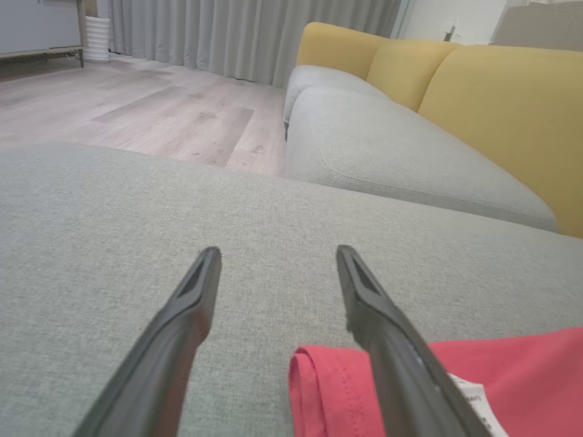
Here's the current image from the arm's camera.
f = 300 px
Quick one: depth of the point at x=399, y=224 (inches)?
The camera is 13.0 inches from the point at x=399, y=224.
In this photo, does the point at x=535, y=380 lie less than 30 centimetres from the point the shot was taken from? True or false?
True
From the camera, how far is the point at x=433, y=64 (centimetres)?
151.3 centimetres.
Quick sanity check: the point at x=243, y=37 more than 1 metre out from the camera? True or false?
True
